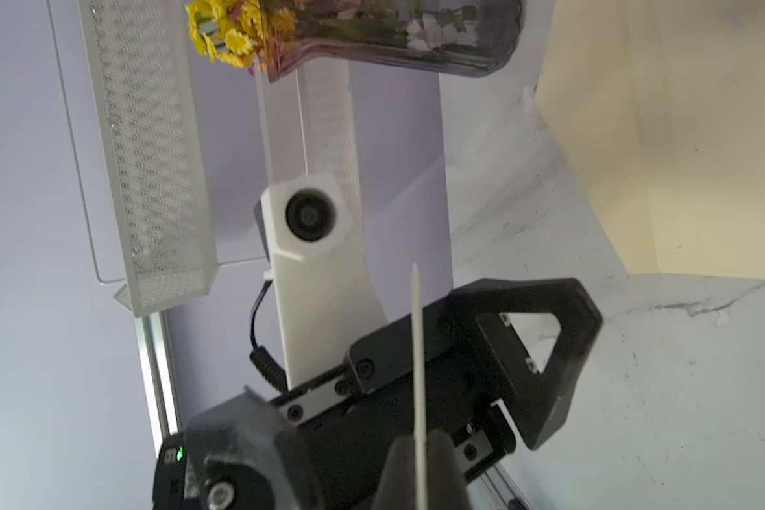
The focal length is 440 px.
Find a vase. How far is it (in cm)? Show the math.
Location: (423, 13)
Endpoints: (262, 16), (521, 10)
Span in the image = √((521 − 262)² + (16 − 10)²) = 259 px
Real span ≈ 21.4 cm
Depth = focal length × real span ÷ span in the image = 440 × 21.4 ÷ 259 = 36.4 cm
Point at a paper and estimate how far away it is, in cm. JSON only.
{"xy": [704, 89], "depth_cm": 22.7}
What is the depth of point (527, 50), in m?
0.381
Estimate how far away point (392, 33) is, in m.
0.370
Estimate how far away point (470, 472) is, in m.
0.181
